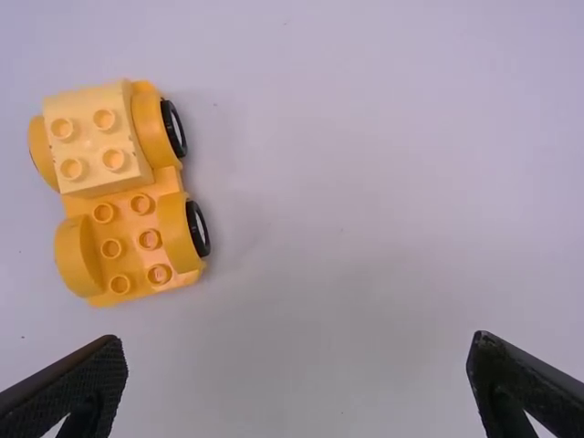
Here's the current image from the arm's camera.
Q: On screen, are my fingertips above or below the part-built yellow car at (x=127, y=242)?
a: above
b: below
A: b
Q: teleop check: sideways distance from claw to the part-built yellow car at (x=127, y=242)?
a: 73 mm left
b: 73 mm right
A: a
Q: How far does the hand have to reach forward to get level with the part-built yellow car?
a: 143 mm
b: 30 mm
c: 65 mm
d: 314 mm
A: c
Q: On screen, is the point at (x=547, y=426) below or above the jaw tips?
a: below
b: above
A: a
